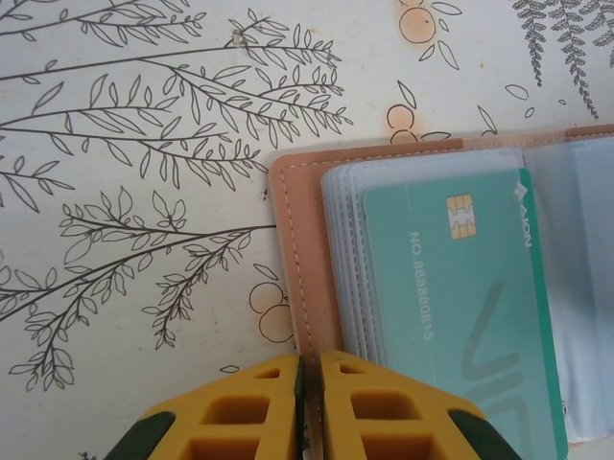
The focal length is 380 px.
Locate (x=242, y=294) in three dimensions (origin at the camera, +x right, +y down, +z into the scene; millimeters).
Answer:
(-15, 16, 94)

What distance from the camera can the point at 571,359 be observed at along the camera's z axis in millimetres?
121

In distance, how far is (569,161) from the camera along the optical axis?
0.118 m

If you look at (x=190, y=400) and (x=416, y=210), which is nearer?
(x=190, y=400)

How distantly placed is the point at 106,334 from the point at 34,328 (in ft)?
0.047

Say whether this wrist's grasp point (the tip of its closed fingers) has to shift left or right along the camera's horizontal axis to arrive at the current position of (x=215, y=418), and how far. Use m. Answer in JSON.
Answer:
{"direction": "left", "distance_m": 0.018}

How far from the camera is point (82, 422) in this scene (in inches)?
3.24

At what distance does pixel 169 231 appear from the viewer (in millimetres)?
89

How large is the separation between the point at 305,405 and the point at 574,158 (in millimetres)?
111

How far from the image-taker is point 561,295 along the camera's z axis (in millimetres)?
119

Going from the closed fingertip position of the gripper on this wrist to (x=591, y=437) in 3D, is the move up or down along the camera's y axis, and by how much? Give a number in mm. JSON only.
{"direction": "down", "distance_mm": 33}

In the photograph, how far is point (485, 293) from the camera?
100 mm

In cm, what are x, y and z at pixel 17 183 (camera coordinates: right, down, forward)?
(-6.1, -1.0, 8.0)

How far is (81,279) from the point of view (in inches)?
3.27

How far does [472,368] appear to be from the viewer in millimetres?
99

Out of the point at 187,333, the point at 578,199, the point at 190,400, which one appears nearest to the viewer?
the point at 190,400

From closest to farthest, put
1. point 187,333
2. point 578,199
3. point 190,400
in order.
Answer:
point 190,400 < point 187,333 < point 578,199

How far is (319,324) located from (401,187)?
40 mm

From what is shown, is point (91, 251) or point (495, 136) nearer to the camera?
point (91, 251)

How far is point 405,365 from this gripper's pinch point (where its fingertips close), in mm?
24

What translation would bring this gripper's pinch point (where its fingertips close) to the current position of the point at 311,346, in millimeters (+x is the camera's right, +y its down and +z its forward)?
(0, -5, 2)

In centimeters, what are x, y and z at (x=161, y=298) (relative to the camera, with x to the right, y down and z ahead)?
(-3.3, 1.6, 8.8)

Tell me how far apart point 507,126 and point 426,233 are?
0.057 metres

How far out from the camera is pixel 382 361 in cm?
9.3

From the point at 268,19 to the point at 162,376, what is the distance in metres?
0.093

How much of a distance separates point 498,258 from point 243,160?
7.3 cm

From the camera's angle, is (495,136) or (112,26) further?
(495,136)
